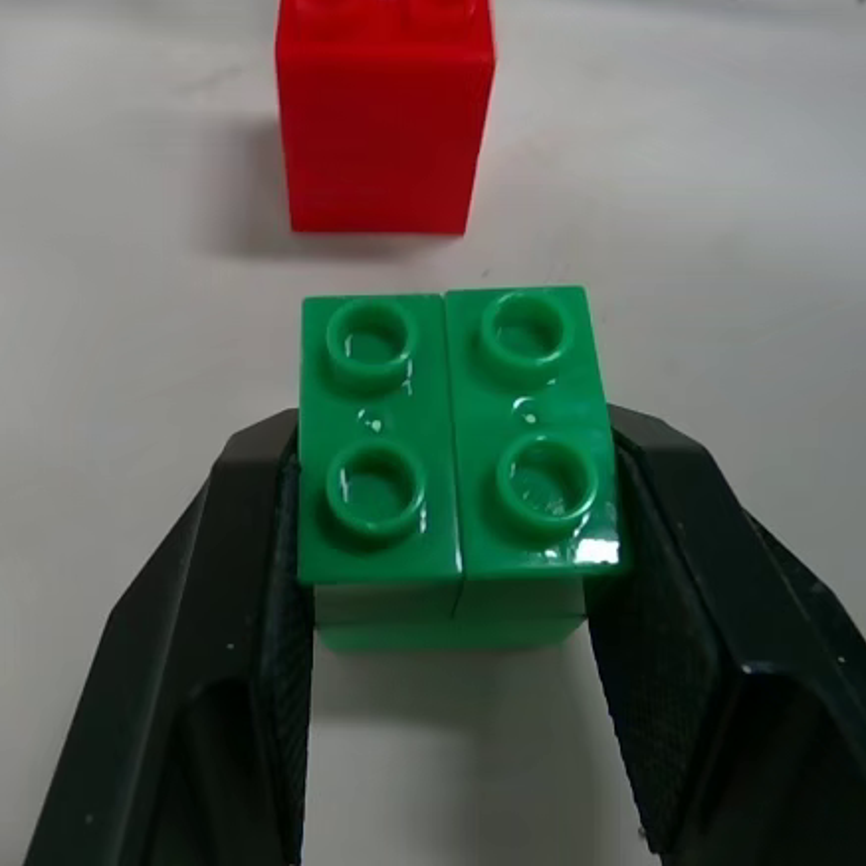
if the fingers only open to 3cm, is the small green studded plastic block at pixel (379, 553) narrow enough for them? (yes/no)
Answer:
yes
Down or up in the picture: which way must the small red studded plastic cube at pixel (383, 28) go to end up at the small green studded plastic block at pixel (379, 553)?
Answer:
down
